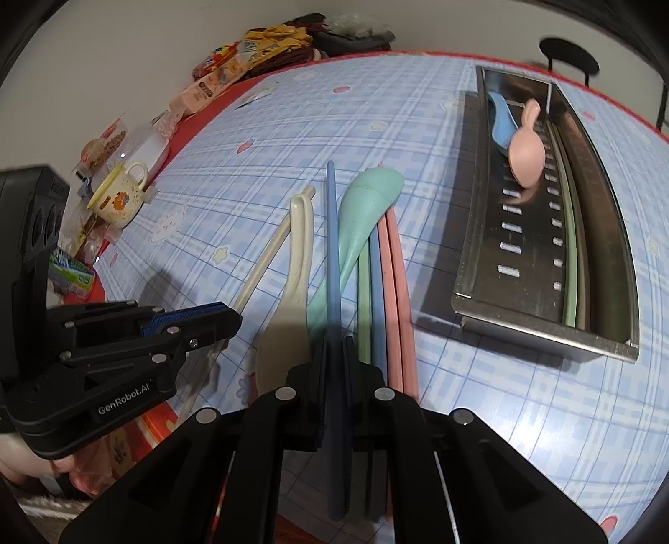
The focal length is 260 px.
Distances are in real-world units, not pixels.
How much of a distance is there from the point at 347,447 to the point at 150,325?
0.408 ft

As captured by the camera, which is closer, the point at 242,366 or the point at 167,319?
the point at 167,319

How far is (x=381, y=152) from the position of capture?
0.20 meters

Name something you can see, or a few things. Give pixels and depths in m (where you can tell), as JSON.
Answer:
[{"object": "green chopstick", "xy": [571, 234]}, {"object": "beige spoon", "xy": [289, 293], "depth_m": 0.150}, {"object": "mint green spoon", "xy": [368, 201], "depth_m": 0.148}, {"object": "pink spoon", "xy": [528, 155], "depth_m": 0.122}, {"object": "steel tray", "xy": [473, 234], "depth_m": 0.093}, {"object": "blue chopstick", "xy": [333, 251], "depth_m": 0.152}]

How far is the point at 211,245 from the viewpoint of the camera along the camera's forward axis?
209 millimetres

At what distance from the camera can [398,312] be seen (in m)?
0.13

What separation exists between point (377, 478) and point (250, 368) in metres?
0.09

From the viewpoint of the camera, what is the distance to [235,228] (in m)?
0.21

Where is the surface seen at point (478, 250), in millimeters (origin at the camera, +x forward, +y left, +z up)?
(90, -57, 11)

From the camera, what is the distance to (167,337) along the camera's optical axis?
103 millimetres

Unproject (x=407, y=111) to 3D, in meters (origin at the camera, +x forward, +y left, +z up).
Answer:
(0.218, -0.077, 0.172)

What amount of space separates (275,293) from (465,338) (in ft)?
0.38

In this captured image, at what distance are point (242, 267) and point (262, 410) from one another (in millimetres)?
131

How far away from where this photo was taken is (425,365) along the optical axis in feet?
0.37

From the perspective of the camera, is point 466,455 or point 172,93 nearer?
point 466,455

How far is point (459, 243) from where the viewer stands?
137 mm

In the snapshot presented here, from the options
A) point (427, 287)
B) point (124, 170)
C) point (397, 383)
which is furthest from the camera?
point (124, 170)

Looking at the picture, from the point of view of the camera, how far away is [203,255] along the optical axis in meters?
0.21
